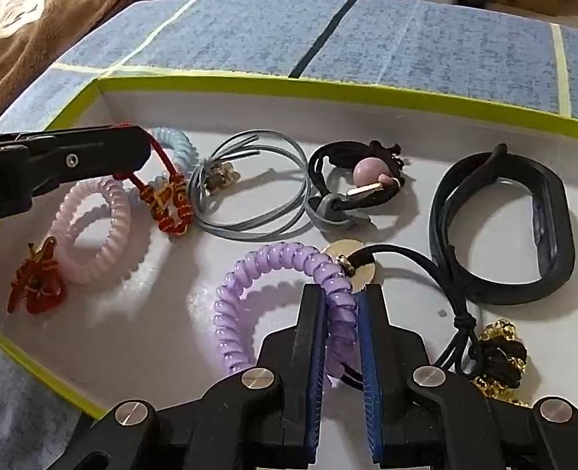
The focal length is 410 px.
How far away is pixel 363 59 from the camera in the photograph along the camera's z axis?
22.5 centimetres

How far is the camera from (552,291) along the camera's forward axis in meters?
0.118

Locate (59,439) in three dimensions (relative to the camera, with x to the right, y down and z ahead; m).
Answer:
(-0.094, 0.083, 0.131)

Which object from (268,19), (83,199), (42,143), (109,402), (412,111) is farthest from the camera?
(268,19)

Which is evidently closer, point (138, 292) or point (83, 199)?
point (138, 292)

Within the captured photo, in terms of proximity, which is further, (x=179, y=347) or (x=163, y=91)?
(x=163, y=91)

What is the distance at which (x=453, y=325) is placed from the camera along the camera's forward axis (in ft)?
0.422

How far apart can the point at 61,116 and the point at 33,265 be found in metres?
0.090

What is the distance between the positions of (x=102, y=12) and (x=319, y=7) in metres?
0.480

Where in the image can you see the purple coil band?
(235, 291)

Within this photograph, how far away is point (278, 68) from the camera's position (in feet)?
0.768

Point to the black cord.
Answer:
[444, 283]

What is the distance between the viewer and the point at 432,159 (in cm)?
16.9

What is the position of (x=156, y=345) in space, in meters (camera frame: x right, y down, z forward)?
(-0.051, 0.042, 0.147)

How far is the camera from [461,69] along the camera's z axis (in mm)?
203

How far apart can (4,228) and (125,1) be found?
1.840 feet

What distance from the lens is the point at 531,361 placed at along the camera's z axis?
0.115 meters

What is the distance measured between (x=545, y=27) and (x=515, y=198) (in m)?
0.167

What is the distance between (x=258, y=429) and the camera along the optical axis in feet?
0.233
